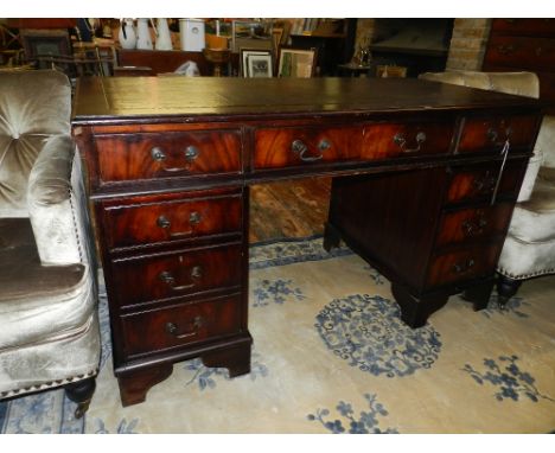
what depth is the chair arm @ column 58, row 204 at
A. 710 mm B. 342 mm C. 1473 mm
C
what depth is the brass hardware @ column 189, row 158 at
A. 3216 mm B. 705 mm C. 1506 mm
C
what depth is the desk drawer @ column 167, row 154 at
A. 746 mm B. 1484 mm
B
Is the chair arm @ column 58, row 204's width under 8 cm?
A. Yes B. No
B
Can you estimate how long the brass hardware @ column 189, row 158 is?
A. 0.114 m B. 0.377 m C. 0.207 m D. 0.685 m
A
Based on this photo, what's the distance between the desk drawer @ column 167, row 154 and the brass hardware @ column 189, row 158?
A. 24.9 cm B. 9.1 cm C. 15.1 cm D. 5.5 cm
D
